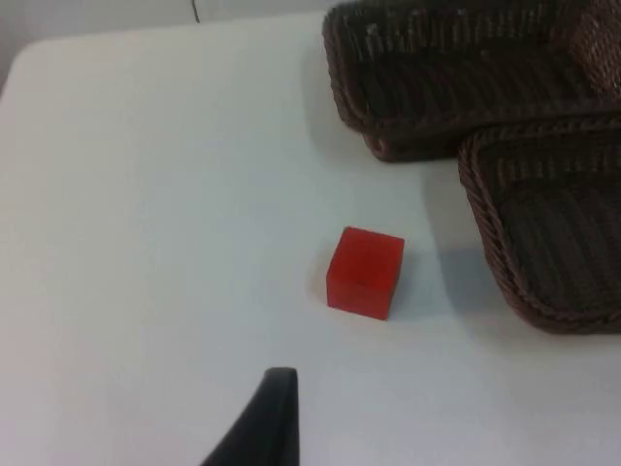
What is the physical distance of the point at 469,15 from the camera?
0.600 meters

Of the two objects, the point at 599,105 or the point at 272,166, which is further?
the point at 272,166

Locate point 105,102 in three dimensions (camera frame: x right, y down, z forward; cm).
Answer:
(-21.7, -14.7, 62.6)

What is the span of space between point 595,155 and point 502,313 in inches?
6.36

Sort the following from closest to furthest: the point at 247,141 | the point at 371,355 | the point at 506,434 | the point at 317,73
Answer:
the point at 506,434
the point at 371,355
the point at 247,141
the point at 317,73

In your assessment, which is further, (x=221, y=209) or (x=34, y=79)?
(x=34, y=79)

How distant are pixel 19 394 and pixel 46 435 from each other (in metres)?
0.041

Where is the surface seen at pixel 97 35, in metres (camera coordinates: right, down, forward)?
(-0.250, -0.240, 0.693)

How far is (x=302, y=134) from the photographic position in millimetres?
583

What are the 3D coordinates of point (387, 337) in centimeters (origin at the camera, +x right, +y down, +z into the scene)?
(5.6, 7.1, 45.2)

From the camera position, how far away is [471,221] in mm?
511

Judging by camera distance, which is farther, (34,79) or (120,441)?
(34,79)

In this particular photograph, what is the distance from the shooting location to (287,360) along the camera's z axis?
0.446 m

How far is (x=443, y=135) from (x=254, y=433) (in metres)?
0.418

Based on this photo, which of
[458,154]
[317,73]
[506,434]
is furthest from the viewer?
[317,73]

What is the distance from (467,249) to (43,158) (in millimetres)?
408

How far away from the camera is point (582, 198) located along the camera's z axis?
0.504 m

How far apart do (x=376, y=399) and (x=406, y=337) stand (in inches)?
2.13

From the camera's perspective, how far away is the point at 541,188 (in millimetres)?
509

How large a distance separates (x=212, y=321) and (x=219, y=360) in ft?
0.112

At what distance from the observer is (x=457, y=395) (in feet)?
1.390

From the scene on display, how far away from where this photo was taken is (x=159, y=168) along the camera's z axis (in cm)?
56.6

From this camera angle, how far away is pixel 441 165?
21.65 inches
